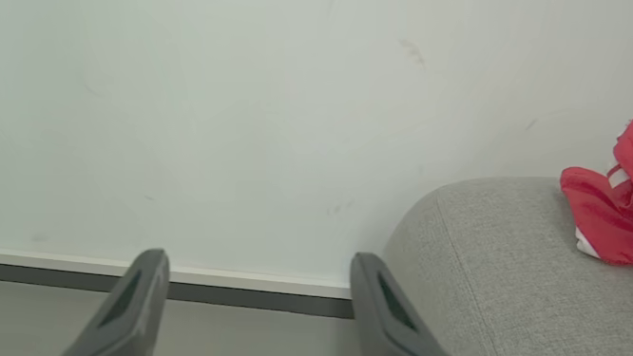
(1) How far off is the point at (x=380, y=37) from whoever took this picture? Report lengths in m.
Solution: About 0.583 m.
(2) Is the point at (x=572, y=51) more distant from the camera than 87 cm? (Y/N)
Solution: N
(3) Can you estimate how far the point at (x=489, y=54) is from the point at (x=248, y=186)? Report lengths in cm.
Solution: About 35.2 cm, straight-line.
